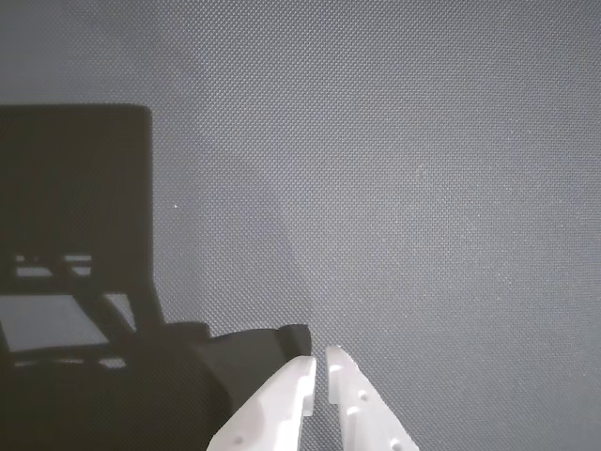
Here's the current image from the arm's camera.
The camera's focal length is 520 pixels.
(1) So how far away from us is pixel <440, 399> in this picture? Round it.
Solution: Roughly 6 in from the viewpoint.
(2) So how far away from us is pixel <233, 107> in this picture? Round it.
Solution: Roughly 5 in from the viewpoint.
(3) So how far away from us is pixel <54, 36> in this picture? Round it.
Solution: Roughly 5 in from the viewpoint.
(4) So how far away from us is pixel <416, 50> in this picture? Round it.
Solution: Roughly 6 in from the viewpoint.
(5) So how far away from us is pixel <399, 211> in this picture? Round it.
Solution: Roughly 6 in from the viewpoint.
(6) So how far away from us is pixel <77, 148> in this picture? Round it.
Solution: Roughly 5 in from the viewpoint.
